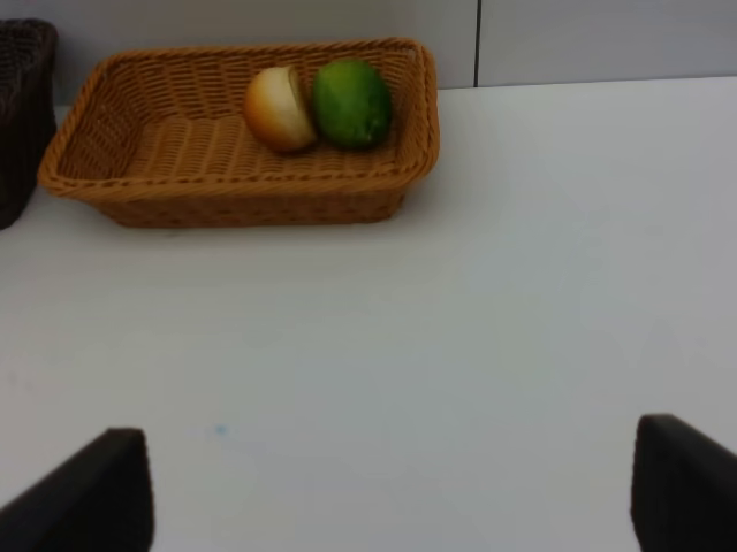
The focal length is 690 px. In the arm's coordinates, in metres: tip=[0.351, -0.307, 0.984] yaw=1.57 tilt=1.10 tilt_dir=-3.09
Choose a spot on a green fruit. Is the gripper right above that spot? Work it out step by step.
Green fruit: at (351, 97)
Where the gripper would land: below the image
Offset right in the image ≈ -0.034 m
Offset up in the image ≈ 0.389 m
Image right, in the arm's axes = (cos(yaw), sin(yaw)) = (cos(1.57), sin(1.57)) = (0.001, 1.000)
Image up, in the arm's axes = (-sin(yaw), cos(yaw)) = (-1.000, 0.001)
Move = offset right × image right + offset up × image up = -0.034 × (0.001, 1.000) + 0.389 × (-1.000, 0.001) = (-0.389, -0.034) m
Goal = tip + move = (0.351, -0.307) + (-0.389, -0.034) = (-0.038, -0.341) m
Length of the move = √((-0.389)² + (-0.034)²) = 0.390 m
Lined up (within 0.02 m)? 0.390 ≥ 0.02, so no
